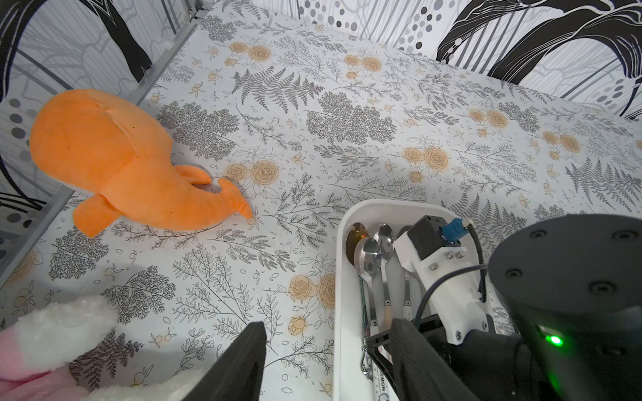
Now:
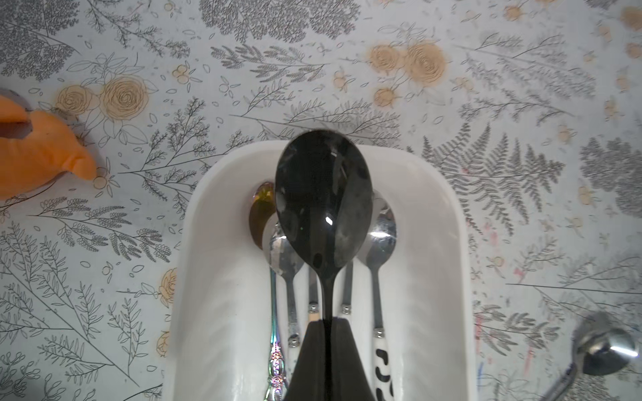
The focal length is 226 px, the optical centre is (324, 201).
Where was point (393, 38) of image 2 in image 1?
[416, 144]
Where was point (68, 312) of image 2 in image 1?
[232, 302]
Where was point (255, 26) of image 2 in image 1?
[338, 134]
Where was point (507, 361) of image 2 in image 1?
hidden
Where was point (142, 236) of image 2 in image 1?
[277, 254]
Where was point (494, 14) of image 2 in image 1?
[471, 133]
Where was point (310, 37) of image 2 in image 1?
[369, 142]
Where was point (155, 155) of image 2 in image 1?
[284, 205]
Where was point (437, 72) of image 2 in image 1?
[443, 163]
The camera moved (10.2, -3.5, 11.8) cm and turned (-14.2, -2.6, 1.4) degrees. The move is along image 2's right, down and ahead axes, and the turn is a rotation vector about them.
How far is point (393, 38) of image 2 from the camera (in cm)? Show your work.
Same point in image 1: (416, 144)
Lens distortion: small, but non-square pixels can throw off triangulation
Depth ≈ 22.4 cm
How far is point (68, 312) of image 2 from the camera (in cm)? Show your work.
Same point in image 1: (232, 302)
Lens distortion: small, but non-square pixels can throw off triangulation
Depth ≈ 17.3 cm
